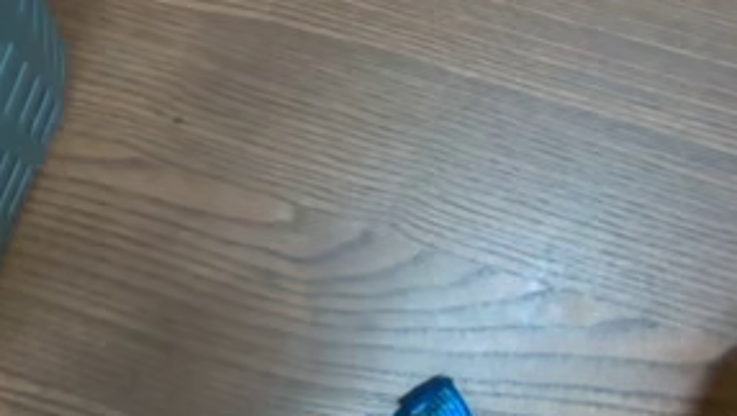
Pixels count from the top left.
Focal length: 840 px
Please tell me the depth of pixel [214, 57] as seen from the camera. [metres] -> Looks like 0.426 m.
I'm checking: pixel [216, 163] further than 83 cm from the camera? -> no
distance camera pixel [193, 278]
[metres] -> That's 0.412 m.
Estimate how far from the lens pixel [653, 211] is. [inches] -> 17.2 in or so.
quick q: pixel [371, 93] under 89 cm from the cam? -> yes
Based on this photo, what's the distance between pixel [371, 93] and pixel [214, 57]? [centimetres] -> About 8.3 cm.
